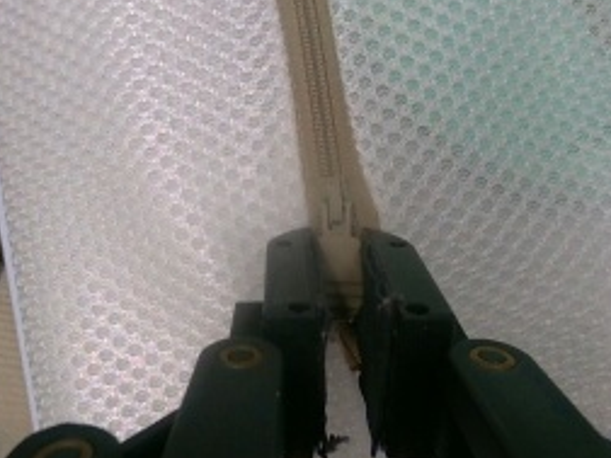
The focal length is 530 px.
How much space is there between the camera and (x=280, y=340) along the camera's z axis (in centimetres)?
7.5

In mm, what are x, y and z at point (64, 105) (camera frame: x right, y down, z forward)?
(-57, -29, 123)

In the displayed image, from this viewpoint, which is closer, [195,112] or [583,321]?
[195,112]

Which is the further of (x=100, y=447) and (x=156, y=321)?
(x=156, y=321)

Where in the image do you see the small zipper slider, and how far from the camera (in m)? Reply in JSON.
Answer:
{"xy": [335, 221], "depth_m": 0.106}

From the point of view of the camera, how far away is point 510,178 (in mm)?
139

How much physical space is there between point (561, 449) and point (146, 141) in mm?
93

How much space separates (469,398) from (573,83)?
0.12 metres

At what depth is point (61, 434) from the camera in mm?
58

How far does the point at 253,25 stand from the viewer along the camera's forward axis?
11.7 cm

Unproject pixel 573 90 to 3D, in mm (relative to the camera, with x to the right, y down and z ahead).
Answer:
(72, -37, 147)

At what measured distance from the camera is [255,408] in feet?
0.20

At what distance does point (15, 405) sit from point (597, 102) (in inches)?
8.44

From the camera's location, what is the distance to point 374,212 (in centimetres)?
11.7

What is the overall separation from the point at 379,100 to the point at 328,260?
0.04m

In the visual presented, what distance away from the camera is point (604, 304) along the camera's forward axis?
0.462 ft

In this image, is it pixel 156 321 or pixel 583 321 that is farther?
pixel 583 321

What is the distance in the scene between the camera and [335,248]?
103 mm
